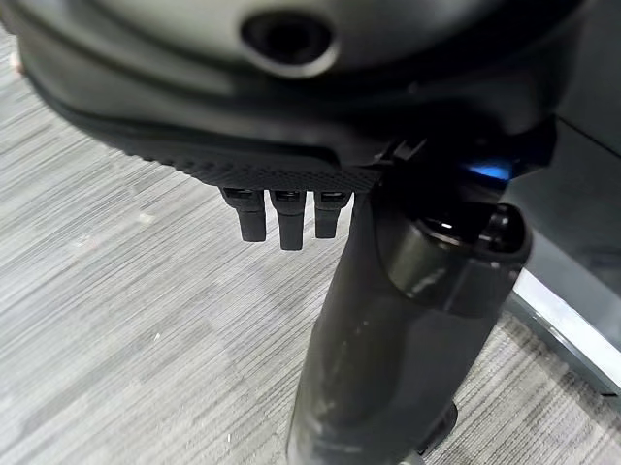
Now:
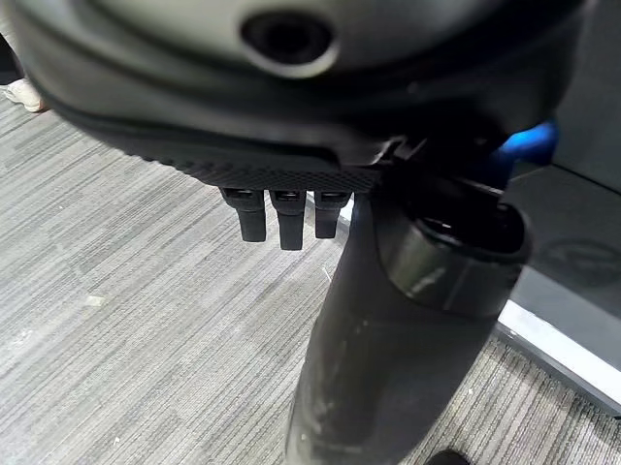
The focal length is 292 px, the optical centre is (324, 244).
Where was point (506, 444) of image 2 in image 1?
[492, 396]
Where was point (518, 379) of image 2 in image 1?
[516, 345]
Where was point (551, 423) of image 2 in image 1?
[538, 389]
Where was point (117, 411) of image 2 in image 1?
[159, 312]
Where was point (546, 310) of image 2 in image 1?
[558, 284]
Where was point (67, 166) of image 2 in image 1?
hidden
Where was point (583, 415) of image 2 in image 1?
[572, 386]
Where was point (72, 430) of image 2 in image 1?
[120, 322]
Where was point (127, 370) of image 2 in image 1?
[169, 281]
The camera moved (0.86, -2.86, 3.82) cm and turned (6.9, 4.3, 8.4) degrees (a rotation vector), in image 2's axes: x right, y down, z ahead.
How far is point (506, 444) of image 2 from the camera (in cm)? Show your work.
In image 1: (492, 396)
Lens distortion: small
Without the rotation = (492, 396) rotated by (-6.9, -4.3, -8.4) degrees = (497, 410)
Shift in y = 410 − 444 = -34 px
Pixels from centre = 410 − 244 = 166 px
Depth = (focal length × move down − pixels from centre × move ahead) / shift = (292 × (-2.86) − 166 × 3.82) / (-34) = (-835.12 − 634.12) / (-34) = -1469.24 / (-34) = 43.2 cm
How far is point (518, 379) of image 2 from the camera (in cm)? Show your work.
In image 1: (516, 345)
Lens distortion: small
Without the rotation = (516, 345) rotated by (-6.9, -4.3, -8.4) degrees = (508, 352)
Shift in y = 352 − 379 = -27 px
Pixels from centre = 352 − 244 = 108 px
Depth = (focal length × move down − pixels from centre × move ahead) / shift = (292 × (-2.86) − 108 × 3.82) / (-27) = (-835.12 − 412.56) / (-27) = -1247.68 / (-27) = 46.2 cm
